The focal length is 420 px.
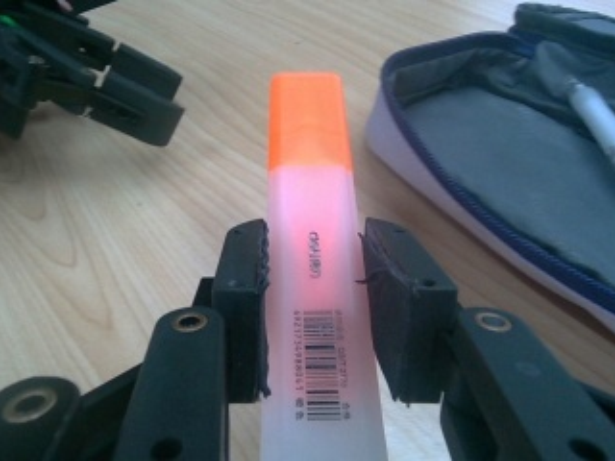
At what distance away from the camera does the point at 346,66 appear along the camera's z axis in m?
0.285

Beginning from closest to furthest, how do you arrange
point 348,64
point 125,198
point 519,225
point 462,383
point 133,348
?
point 462,383 → point 133,348 → point 519,225 → point 125,198 → point 348,64

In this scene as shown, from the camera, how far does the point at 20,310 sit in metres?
0.167

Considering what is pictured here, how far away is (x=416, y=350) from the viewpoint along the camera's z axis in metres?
0.074

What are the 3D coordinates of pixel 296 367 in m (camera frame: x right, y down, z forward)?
(-0.002, 0.026, 0.080)

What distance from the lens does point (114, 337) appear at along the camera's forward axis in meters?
0.160

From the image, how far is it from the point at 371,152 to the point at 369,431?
0.172 meters

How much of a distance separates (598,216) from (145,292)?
0.649 ft

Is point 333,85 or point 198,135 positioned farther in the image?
point 198,135

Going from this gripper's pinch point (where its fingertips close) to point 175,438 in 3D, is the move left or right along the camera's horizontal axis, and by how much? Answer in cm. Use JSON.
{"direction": "left", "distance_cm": 1.6}

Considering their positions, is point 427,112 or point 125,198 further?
point 427,112

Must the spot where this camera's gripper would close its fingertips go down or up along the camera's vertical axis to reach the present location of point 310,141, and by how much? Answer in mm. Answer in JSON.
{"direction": "up", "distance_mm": 28}

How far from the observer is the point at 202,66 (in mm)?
290

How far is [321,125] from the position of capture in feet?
0.338

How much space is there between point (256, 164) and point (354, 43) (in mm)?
144

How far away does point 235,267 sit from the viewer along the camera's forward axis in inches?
3.04

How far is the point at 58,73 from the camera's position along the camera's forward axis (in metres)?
0.173

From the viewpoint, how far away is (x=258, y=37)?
0.315m

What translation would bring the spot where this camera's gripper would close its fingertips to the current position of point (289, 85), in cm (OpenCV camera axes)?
(-0.6, -4.6, 0.0)

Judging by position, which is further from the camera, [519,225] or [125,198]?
[125,198]

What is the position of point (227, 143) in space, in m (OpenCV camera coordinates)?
(-0.046, -0.050, 0.235)

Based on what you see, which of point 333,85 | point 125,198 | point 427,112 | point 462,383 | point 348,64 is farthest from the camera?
point 348,64

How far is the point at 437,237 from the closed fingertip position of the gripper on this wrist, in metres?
0.097

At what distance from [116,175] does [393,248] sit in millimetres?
184

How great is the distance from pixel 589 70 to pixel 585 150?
49mm

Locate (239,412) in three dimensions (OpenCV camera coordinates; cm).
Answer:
(-2.2, 5.9, 13.5)
